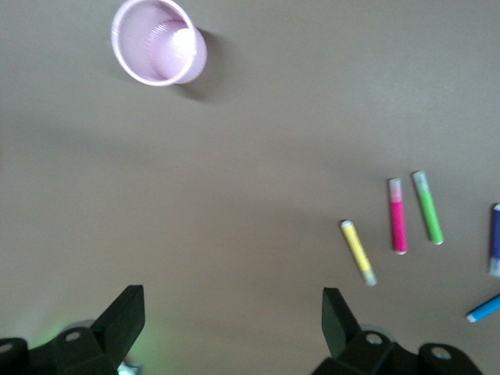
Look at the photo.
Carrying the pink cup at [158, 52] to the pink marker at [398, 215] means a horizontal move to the right in the frame.
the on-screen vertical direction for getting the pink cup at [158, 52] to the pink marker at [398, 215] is down
